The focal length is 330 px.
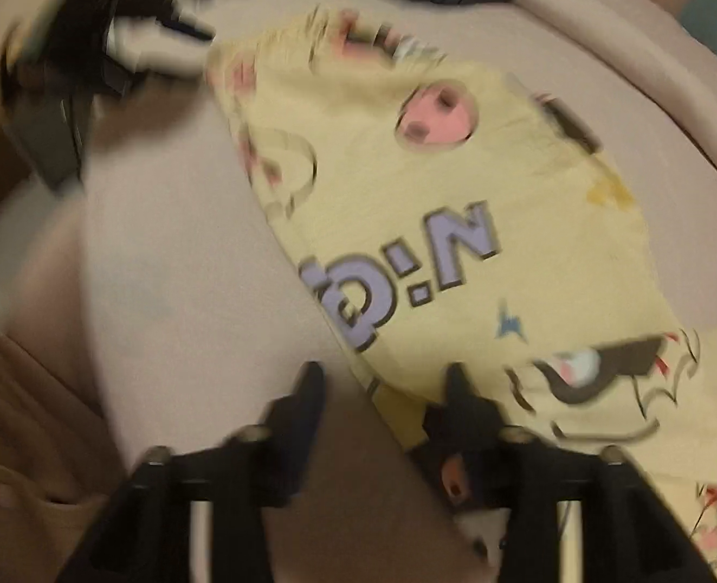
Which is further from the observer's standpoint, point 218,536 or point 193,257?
point 193,257

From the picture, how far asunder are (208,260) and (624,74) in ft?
1.720

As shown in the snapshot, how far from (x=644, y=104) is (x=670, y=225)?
0.223 metres

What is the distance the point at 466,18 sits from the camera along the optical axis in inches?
12.17

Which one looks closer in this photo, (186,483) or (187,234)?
(186,483)

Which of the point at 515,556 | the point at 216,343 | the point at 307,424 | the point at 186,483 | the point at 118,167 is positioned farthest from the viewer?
the point at 118,167

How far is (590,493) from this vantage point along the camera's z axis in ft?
0.172

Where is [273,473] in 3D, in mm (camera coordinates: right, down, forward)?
(-23, 48, 76)

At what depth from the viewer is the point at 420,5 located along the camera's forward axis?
323 mm

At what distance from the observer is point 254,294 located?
164 millimetres

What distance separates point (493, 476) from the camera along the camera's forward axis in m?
0.069

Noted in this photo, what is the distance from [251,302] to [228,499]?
11.5cm

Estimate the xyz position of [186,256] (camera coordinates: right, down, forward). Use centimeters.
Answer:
(-10.1, -2.0, 17.4)

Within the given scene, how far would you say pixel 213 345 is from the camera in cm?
15.5

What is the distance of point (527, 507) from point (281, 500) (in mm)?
62

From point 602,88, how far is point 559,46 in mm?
106

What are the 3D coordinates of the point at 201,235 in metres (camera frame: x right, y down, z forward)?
(-0.094, -0.032, 0.179)

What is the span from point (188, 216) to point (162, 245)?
2.4 cm

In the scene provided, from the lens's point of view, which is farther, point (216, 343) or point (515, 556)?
point (216, 343)

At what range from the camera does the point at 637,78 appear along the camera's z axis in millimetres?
247

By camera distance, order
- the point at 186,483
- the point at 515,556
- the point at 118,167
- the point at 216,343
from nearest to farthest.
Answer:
the point at 515,556 < the point at 186,483 < the point at 216,343 < the point at 118,167

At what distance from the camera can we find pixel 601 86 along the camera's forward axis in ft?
0.827

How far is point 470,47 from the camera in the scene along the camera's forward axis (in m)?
0.265
